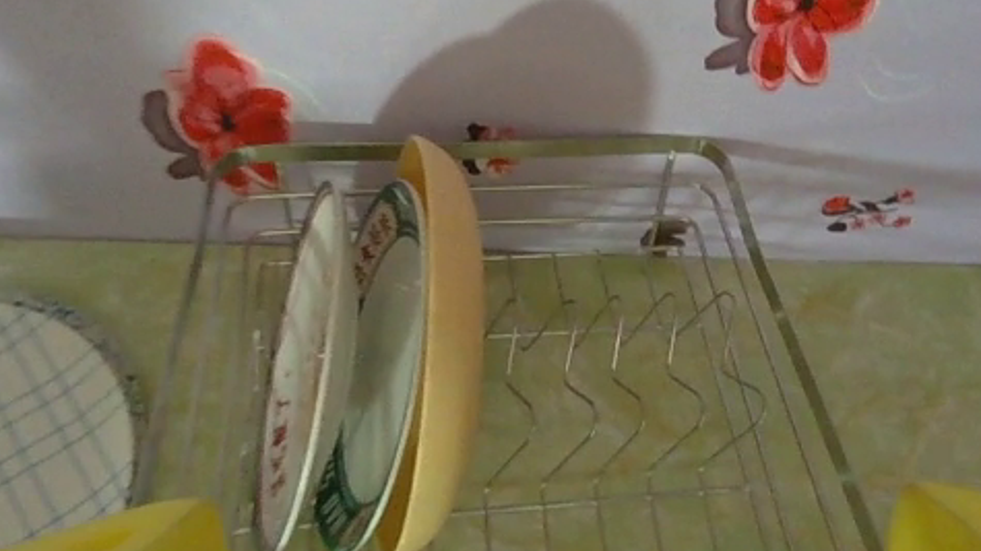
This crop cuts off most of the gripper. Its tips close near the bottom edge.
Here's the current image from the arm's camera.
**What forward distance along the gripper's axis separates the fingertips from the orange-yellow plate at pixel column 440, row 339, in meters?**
0.18 meters.

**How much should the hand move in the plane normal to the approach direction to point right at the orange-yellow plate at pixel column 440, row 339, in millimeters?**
Left by 39 millimeters, down by 94 millimeters.

